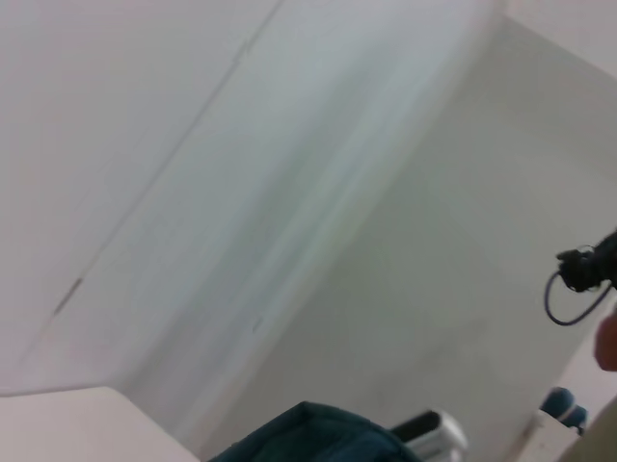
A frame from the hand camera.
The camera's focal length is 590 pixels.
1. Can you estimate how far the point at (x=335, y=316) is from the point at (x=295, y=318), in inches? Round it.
4 in
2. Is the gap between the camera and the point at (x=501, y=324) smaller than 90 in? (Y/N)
Y
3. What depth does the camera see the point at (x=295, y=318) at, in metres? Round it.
1.69 m
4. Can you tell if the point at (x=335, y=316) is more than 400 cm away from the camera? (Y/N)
N
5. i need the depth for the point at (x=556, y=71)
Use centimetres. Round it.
170 cm
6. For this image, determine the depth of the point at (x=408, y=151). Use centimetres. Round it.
165 cm
